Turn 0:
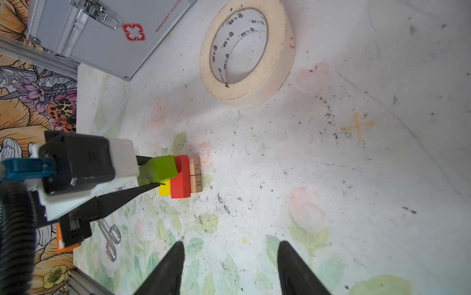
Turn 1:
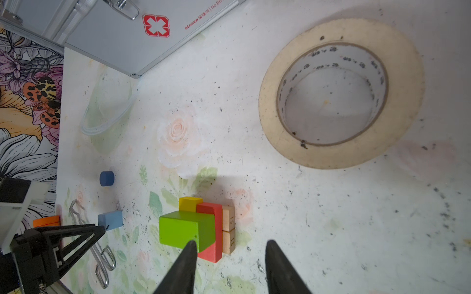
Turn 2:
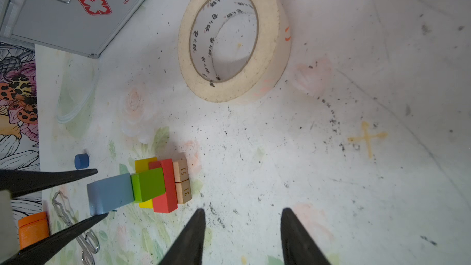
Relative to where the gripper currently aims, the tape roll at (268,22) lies 2.2 centimetres right and 9.0 centimetres up.
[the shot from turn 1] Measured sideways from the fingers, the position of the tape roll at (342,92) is 11.0 centimetres right.
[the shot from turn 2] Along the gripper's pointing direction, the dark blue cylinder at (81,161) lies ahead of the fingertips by 23.4 centimetres.
